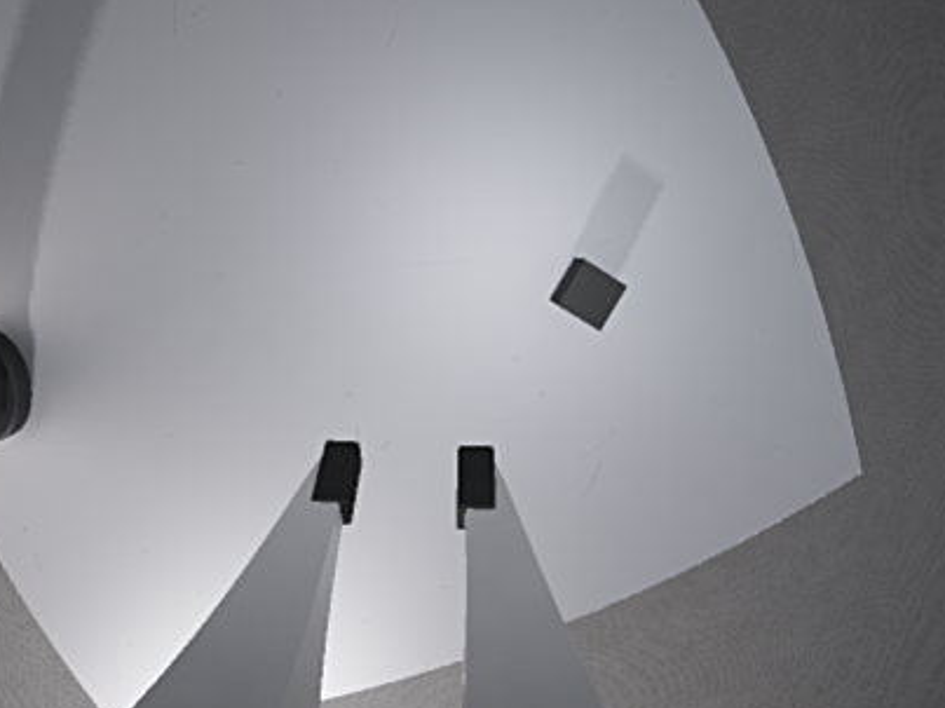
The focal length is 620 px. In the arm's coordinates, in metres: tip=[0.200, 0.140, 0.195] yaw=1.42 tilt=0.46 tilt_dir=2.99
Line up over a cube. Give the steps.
Cube: at (587, 294)
Going straight down, the gripper lands at: (443, 311)
Offset right in the image ≈ 0.082 m
Offset up in the image ≈ 0.017 m
Image right, in the arm's axes = (cos(yaw), sin(yaw)) = (cos(1.42), sin(1.42)) = (0.150, 0.989)
Image up, in the arm's axes = (-sin(yaw), cos(yaw)) = (-0.989, 0.150)
Move = offset right × image right + offset up × image up = 0.082 × (0.150, 0.989) + 0.017 × (-0.989, 0.150) = (-0.005, 0.084) m
Target = tip + move = (0.200, 0.140) + (-0.005, 0.084) = (0.195, 0.224) m
Distance to move = √((-0.005)² + 0.084²) = 0.084 m
Already lined up (within 0.02 m)? 0.084 ≥ 0.02, so no
